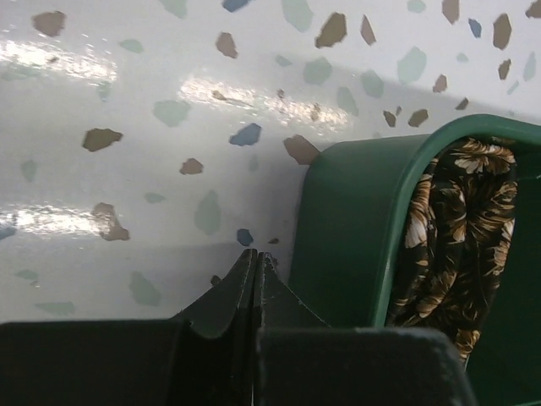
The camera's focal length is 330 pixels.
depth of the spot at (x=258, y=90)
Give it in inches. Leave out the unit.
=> 6.0
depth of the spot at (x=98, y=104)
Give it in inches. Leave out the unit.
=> 5.2
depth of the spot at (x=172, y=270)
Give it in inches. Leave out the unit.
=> 6.1
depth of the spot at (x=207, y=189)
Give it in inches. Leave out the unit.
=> 6.1
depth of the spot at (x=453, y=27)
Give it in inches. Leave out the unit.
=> 7.1
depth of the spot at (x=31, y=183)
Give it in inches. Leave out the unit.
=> 5.1
